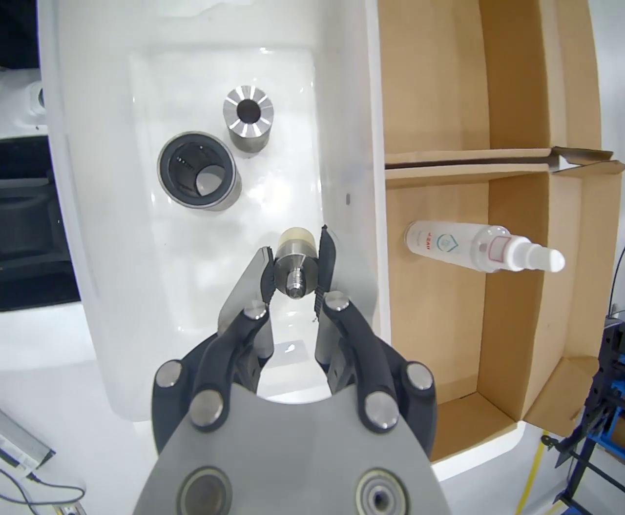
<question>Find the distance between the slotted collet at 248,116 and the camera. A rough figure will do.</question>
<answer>0.18 metres</answer>
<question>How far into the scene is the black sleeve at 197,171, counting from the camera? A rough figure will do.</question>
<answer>0.21 metres</answer>
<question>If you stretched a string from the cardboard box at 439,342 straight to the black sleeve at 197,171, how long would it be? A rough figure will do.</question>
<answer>0.35 metres</answer>
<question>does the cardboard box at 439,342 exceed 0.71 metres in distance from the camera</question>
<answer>No</answer>
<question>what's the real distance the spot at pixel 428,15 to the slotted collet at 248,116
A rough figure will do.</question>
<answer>0.24 metres</answer>
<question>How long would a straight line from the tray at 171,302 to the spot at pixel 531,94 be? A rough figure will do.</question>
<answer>0.43 metres</answer>
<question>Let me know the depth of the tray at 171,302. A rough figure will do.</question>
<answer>0.23 metres</answer>
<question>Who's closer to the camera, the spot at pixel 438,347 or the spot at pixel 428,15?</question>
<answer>The spot at pixel 428,15</answer>
